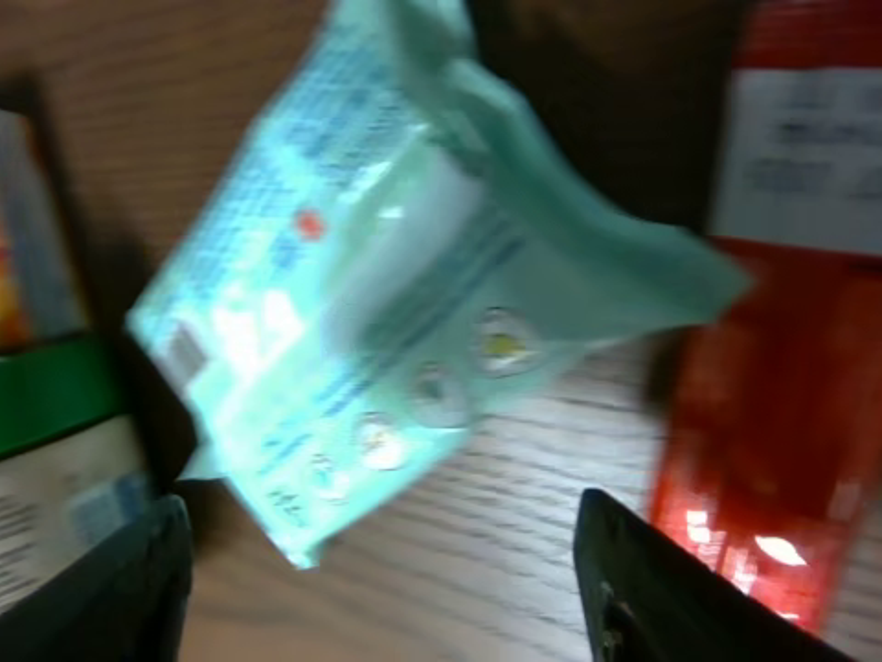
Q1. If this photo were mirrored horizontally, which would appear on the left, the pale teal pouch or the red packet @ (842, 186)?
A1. the red packet

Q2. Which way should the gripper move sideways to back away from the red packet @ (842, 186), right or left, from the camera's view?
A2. left

